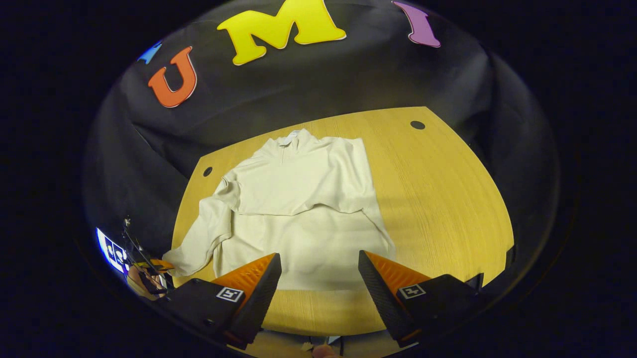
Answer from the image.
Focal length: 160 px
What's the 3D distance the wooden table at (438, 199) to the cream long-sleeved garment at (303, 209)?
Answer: 12.5 inches
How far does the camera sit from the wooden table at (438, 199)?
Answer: 11.8 inches
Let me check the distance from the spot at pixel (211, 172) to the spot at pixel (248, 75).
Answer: 18.4 inches
